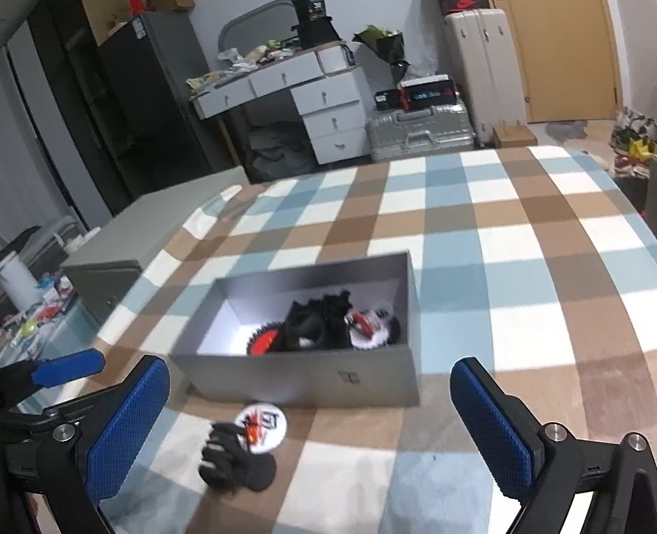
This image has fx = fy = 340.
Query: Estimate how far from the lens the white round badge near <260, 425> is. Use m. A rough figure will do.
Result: 0.23 meters.
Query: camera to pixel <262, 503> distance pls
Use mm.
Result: 180 millimeters.
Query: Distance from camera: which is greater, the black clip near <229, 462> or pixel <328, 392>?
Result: Pixel <328, 392>.
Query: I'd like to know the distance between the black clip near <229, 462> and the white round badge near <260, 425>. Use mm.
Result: 55 millimeters.
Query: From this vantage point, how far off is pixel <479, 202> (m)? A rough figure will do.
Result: 0.39 meters.
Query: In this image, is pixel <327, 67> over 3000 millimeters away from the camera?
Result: No.
